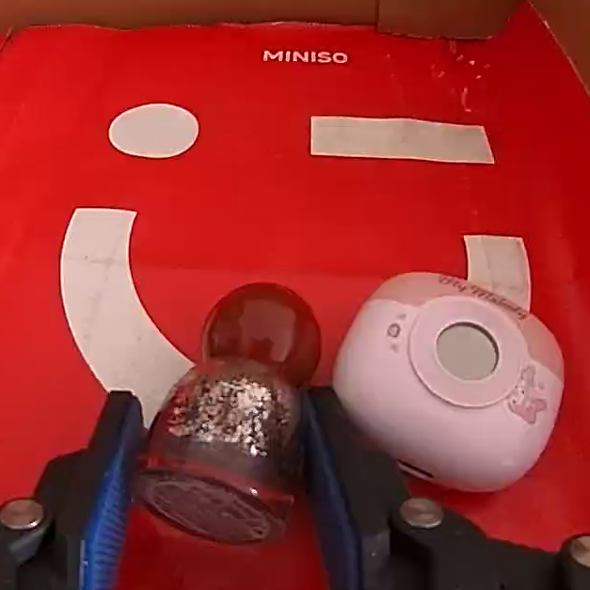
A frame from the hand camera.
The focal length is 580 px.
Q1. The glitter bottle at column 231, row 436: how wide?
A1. ~2.6 centimetres

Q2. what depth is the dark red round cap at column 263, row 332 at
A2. ~11.9 centimetres

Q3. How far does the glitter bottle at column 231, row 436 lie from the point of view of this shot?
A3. ~9.8 centimetres

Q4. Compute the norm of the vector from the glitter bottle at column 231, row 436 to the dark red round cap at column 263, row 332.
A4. ~2.7 centimetres

